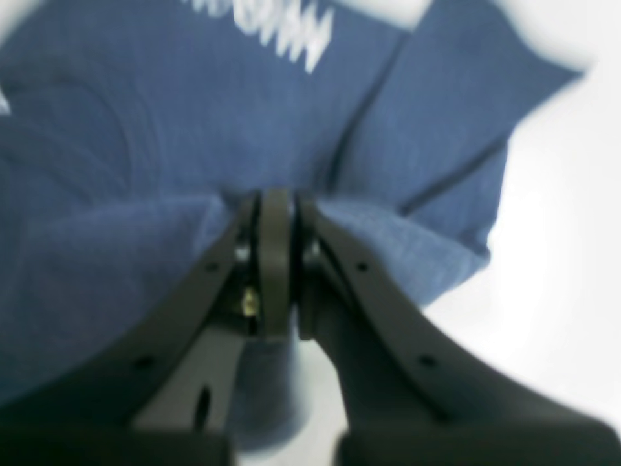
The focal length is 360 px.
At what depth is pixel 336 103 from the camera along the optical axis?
0.268 m

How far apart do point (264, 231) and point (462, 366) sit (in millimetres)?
57

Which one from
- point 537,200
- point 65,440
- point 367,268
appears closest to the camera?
point 65,440

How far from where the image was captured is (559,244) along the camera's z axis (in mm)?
229

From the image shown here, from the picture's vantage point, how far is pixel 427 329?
6.6 cm

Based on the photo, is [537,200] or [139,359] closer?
[139,359]

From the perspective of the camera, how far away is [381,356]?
2.55 inches

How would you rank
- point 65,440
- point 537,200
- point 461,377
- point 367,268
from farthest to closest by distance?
point 537,200 > point 367,268 > point 461,377 > point 65,440

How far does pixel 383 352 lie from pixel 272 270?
0.131 feet

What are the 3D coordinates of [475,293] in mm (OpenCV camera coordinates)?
(101, 37, 225)

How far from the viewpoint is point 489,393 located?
0.054m

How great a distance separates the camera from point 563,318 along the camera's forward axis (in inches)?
8.50

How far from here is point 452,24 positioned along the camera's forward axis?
0.293 metres

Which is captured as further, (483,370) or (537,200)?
(537,200)

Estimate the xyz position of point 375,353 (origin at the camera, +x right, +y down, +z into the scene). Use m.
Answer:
(0.012, 0.023, 0.067)

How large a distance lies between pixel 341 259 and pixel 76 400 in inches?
2.28

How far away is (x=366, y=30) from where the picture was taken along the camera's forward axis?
288mm

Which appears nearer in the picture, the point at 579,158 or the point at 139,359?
the point at 139,359

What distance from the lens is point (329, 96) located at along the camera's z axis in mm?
270

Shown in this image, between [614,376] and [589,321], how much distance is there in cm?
3.0

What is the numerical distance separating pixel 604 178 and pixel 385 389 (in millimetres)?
260

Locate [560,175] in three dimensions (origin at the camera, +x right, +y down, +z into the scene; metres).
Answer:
(0.166, -0.038, 0.246)

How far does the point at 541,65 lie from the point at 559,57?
16 mm
